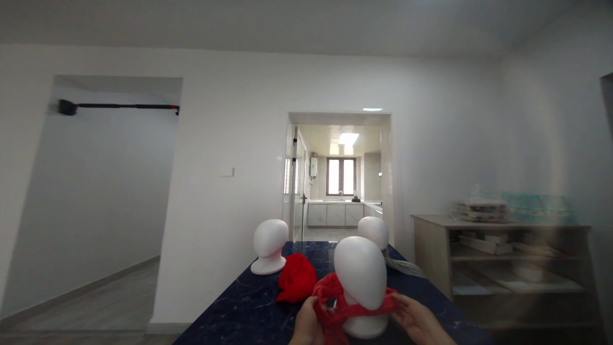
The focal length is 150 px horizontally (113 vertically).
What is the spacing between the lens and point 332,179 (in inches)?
188.57

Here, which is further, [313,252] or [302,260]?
[313,252]

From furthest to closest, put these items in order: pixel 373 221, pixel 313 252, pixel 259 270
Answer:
1. pixel 313 252
2. pixel 373 221
3. pixel 259 270

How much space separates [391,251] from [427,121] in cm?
157.5

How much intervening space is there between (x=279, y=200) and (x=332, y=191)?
390.2 cm

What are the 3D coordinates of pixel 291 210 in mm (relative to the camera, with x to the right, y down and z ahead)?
(-138, 490, 1501)

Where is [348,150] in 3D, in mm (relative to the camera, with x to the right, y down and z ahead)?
(1206, -844, 4286)

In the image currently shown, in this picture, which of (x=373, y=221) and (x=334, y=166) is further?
(x=334, y=166)

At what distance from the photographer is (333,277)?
19.72 inches

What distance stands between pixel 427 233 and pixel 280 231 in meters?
0.973

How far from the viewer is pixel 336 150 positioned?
13.648ft

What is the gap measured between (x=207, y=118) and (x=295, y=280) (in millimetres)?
1517

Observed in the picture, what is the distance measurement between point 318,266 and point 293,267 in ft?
0.448

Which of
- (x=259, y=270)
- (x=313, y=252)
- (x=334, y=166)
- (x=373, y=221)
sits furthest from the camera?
(x=334, y=166)

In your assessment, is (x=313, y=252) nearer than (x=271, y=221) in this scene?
No

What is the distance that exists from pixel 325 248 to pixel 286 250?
253 mm

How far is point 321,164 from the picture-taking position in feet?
15.037

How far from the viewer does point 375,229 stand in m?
0.780

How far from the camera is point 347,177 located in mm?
4724

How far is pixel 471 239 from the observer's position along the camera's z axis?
3.002 feet

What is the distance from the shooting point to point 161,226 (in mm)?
1376

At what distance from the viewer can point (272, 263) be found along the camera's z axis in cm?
72.5

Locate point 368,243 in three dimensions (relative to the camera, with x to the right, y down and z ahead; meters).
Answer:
(0.209, 0.315, 0.477)
